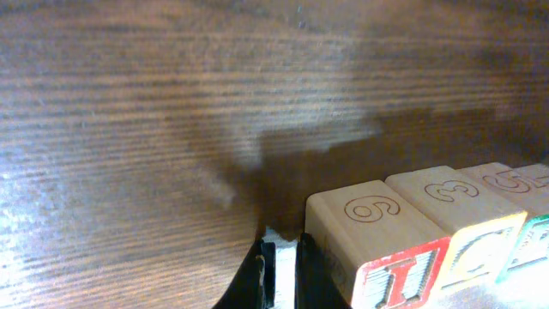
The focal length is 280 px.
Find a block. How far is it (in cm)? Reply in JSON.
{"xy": [383, 245], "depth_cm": 7.3}
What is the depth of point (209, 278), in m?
0.10
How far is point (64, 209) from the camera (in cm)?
6.9
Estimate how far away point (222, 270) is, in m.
0.10
